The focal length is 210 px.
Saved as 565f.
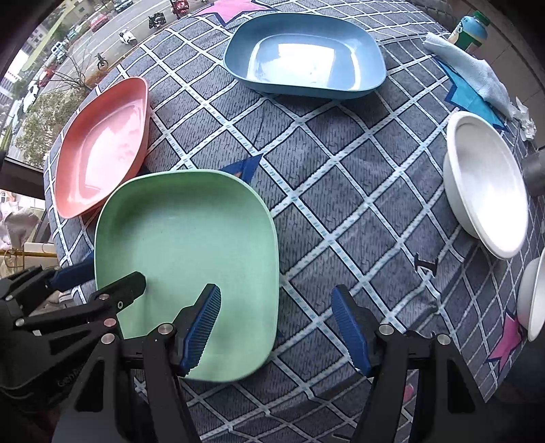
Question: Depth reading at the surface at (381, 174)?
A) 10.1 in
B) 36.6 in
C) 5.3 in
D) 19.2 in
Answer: C)

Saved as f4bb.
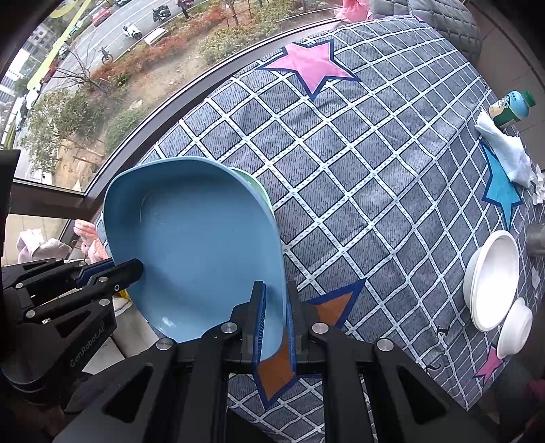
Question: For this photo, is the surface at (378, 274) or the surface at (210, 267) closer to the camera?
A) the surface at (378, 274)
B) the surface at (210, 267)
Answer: B)

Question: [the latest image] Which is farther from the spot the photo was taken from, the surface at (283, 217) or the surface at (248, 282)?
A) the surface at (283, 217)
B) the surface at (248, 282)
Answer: A)

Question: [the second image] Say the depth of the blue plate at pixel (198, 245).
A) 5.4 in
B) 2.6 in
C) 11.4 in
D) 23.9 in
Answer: A)

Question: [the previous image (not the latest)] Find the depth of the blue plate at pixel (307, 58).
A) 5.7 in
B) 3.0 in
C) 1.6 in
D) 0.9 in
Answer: A)

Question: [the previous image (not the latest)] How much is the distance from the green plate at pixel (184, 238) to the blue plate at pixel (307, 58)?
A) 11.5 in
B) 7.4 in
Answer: B)

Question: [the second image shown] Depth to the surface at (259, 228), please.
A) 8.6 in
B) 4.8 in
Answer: B)

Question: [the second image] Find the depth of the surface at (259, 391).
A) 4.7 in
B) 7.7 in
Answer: B)

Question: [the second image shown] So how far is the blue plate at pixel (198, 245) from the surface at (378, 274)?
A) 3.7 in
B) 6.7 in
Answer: B)

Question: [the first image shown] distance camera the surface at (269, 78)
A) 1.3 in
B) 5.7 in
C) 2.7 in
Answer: B)

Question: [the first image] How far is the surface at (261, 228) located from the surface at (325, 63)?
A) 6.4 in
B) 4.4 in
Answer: A)

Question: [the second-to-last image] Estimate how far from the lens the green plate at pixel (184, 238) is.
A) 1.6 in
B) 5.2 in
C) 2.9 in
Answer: B)

